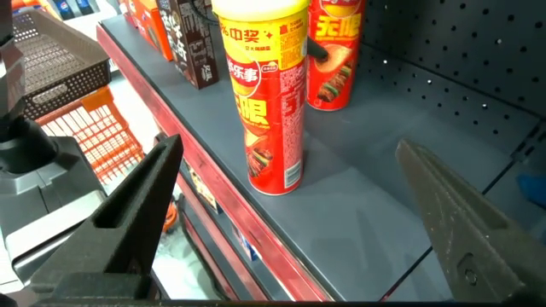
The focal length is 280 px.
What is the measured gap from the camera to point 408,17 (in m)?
0.380

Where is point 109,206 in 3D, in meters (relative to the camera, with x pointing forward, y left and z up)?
(0.081, 0.048, -0.015)

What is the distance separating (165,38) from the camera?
54.0cm

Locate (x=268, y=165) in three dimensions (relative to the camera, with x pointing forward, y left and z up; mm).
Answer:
(300, 6, -13)

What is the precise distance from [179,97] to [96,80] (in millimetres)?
393

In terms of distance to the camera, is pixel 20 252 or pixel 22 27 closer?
pixel 20 252

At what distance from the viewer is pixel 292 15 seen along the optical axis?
19.3 centimetres

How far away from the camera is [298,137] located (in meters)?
0.288

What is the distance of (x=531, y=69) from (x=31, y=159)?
73.9cm

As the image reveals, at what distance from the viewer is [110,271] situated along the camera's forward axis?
0.215ft

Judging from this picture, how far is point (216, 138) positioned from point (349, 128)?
19.3cm

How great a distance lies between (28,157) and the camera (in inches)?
19.06

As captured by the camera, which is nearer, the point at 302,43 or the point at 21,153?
the point at 302,43

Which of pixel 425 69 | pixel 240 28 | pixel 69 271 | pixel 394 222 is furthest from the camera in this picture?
pixel 425 69

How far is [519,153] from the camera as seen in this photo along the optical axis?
342 mm

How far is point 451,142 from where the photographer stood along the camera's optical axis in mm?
369

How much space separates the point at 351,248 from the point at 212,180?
0.202 meters
